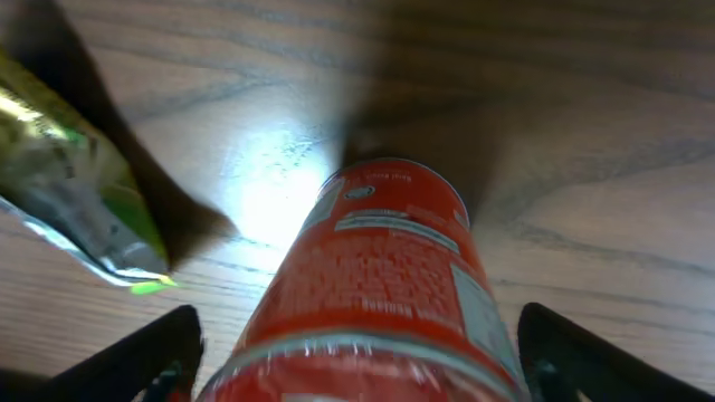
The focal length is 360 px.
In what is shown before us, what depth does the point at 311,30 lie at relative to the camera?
0.130 metres

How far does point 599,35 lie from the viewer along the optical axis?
120 millimetres

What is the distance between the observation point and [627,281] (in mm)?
153

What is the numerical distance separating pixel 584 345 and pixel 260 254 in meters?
0.133

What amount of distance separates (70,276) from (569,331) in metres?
0.226

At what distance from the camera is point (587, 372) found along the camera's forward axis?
0.223ft

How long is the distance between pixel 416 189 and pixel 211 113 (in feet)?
0.291

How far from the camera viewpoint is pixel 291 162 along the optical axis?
150 mm

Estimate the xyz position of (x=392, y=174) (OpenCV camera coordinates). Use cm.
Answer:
(1.3, -0.8, 12.5)

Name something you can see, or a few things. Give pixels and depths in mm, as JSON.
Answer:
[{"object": "green-yellow packet", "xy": [67, 190], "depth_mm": 131}]

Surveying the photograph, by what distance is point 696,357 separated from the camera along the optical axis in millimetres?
163

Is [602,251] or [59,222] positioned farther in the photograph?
[602,251]

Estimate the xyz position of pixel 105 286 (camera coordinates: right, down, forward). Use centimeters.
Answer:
(-13.1, 4.6, 18.9)

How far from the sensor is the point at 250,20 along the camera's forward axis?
0.430 feet

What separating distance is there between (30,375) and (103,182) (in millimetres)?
176

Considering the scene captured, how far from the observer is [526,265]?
155 mm

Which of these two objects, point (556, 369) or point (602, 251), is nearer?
point (556, 369)
